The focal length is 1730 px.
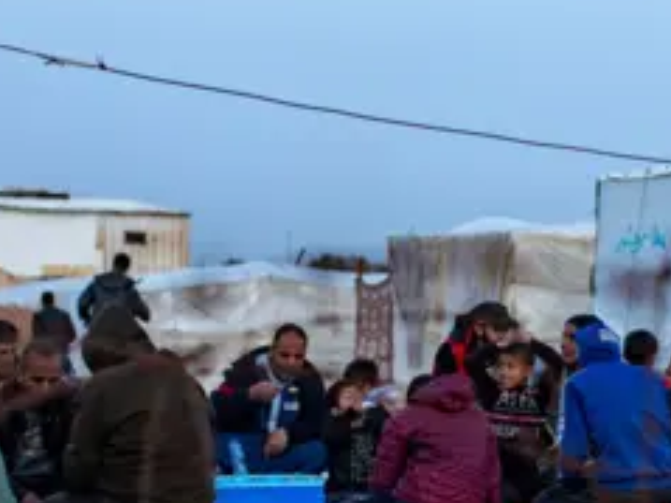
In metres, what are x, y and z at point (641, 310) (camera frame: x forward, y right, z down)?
(15.33, 2.73, 0.52)

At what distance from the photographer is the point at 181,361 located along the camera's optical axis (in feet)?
25.8

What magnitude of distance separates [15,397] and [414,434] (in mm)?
1918

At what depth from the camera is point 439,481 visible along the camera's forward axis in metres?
8.07

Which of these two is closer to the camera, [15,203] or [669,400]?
[669,400]

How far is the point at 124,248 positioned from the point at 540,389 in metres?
34.4

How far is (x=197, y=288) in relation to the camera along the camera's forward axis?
20557 millimetres

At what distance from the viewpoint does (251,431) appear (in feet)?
33.8

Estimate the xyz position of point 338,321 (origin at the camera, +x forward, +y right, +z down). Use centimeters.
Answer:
(2034, 3, 82)

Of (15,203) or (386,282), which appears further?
(15,203)

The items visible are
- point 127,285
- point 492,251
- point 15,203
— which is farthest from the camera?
point 15,203

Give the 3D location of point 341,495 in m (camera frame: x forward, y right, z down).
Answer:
(9.13, 0.03, 1.29)

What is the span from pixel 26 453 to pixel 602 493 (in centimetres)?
276

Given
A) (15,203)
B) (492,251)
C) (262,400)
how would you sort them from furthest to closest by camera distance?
1. (15,203)
2. (492,251)
3. (262,400)

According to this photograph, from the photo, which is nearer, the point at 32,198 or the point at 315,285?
the point at 315,285

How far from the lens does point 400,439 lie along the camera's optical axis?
8.11 meters

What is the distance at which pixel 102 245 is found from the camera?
43.0 m

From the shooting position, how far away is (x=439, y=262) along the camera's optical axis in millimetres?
18841

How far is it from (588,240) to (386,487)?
10.2 m

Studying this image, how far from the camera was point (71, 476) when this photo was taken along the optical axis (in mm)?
7655

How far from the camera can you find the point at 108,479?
763 centimetres

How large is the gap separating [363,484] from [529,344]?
3.85 feet

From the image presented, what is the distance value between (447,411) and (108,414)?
5.27 ft
